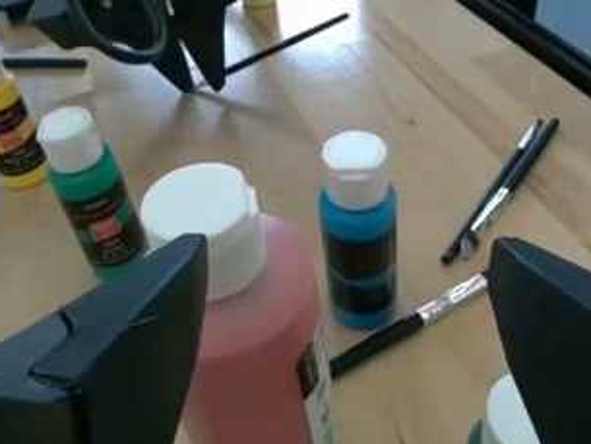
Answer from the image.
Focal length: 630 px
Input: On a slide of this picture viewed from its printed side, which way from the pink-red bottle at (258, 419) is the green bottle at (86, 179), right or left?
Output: Left
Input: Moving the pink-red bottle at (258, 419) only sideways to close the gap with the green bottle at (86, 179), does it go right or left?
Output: Left
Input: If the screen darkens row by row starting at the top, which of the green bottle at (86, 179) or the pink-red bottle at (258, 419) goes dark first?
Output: The green bottle
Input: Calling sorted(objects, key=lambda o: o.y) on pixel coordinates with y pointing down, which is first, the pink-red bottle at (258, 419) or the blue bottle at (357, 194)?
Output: The blue bottle
